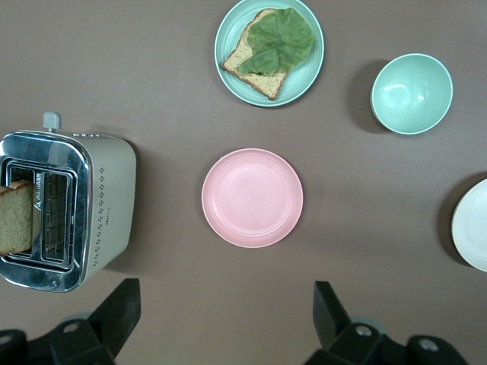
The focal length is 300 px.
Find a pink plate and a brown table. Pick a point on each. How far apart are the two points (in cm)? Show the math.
Pink plate: pixel (252, 198), depth ≈ 59.7 cm
Brown table: pixel (152, 68), depth ≈ 57.0 cm
Offset across the image ≈ 31.9 cm
Depth offset = 59.7 - 57.0 = 2.7 cm
Distance = √(offset across the image² + depth offset²) = √(31.9² + 2.7²) = 32.0 cm
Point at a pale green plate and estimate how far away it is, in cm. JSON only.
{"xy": [306, 74], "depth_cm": 54.8}
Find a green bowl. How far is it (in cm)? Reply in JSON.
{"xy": [412, 93], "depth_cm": 53.7}
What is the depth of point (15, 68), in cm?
58.5
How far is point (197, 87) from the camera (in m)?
0.571
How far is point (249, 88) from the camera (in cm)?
56.0
